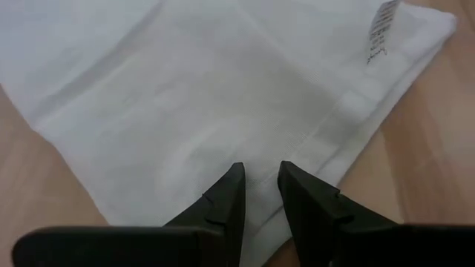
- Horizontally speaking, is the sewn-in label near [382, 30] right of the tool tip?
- yep
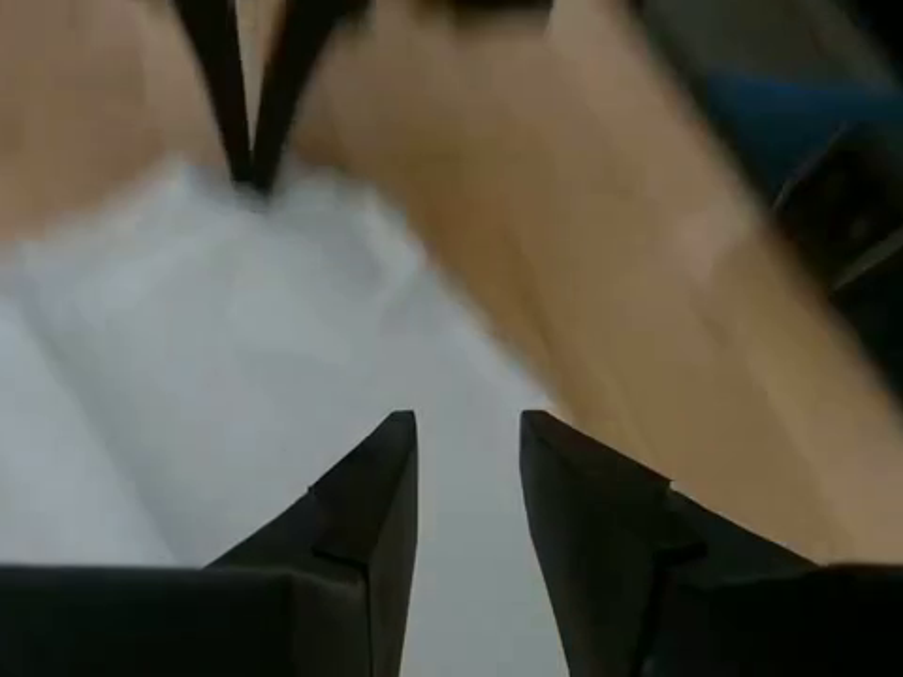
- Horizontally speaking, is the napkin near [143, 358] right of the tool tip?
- nope
